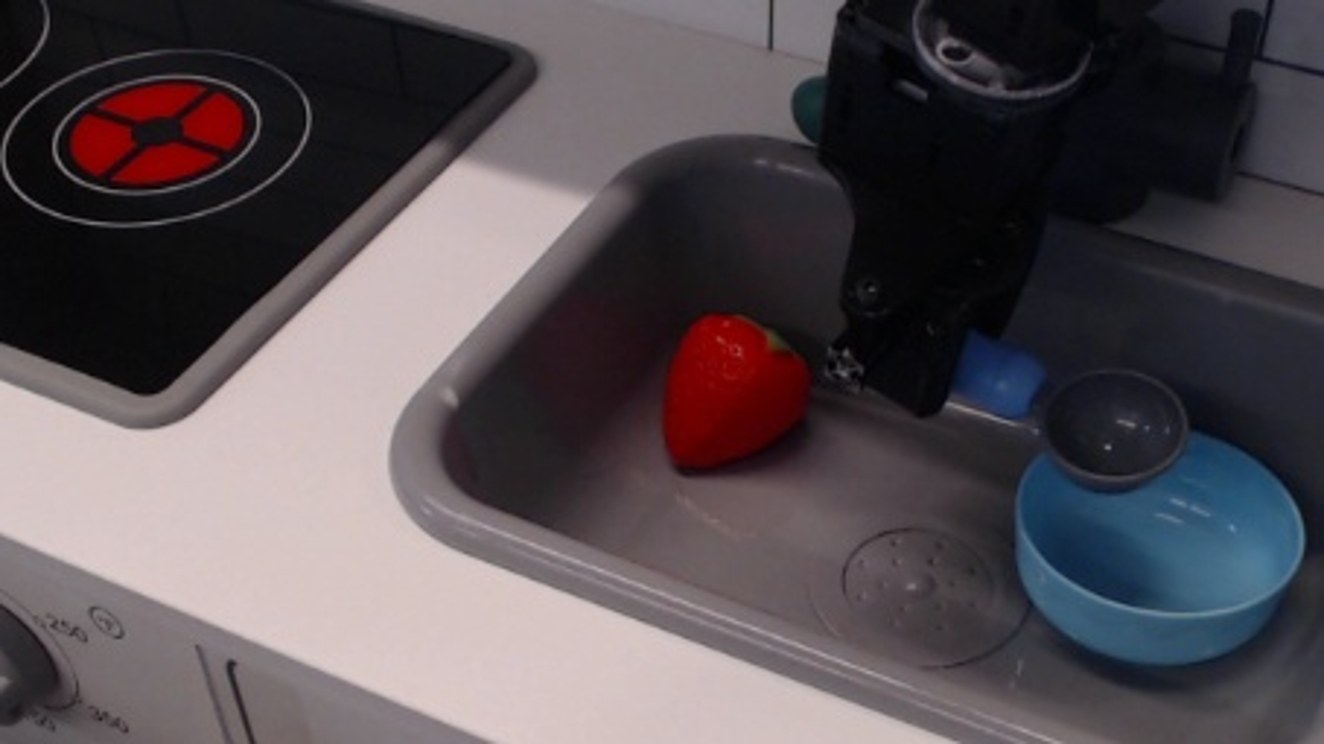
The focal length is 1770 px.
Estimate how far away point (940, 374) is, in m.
0.445
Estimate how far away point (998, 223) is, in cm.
42.1
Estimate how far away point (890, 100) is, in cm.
40.4
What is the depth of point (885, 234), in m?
0.416
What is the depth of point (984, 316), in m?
0.479
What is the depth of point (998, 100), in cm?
38.0
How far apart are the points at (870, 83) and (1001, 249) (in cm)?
7.3
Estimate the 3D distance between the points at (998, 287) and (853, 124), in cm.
7.4
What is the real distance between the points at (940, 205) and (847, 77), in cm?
3.7
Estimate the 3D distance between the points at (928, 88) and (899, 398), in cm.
9.6
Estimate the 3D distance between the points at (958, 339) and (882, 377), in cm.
3.1
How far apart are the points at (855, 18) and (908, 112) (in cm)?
2.4
